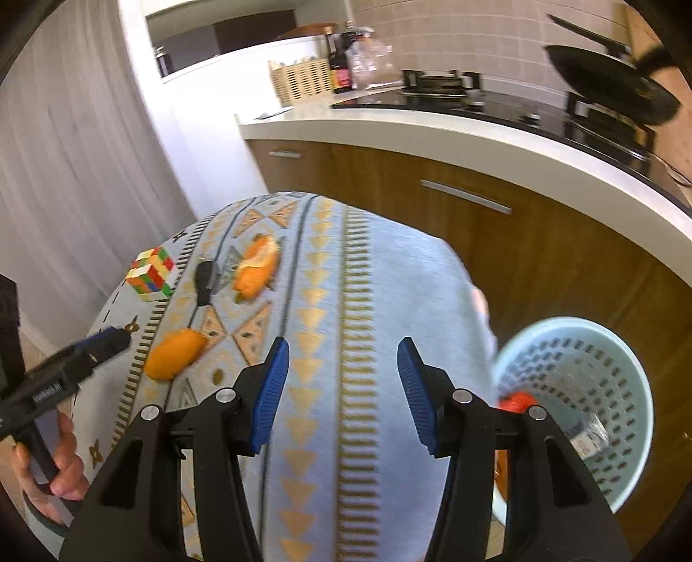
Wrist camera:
**Question:** Distance of pixel [245, 209] from the lens?
**Answer:** The depth is 17.2 inches.

**Question:** What's the as-the-crow-flies distance from pixel [185, 304] to pixel [200, 299]?
**Answer:** Close to 1.2 inches.

**Question:** Tell me if the wooden kitchen counter at [432, 129] is beyond 20 inches from the camera. (Y/N)
**Answer:** N

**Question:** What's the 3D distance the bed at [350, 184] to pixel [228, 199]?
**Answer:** I don't see the bed anywhere in the frame.

**Question:** Less than 16 inches from the camera: is that where the pale blue perforated basket is? (Y/N)
**Answer:** Y

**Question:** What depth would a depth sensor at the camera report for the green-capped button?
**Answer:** I don't see any green-capped button in this image.

